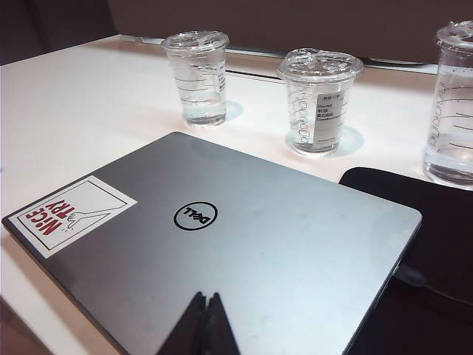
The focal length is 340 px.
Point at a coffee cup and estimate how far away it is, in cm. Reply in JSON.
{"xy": [197, 77], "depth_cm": 46.3}
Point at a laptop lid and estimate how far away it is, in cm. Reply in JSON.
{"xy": [244, 252], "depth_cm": 26.2}
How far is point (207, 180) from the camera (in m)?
0.35
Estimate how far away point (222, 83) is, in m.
0.49
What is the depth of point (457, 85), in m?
0.30
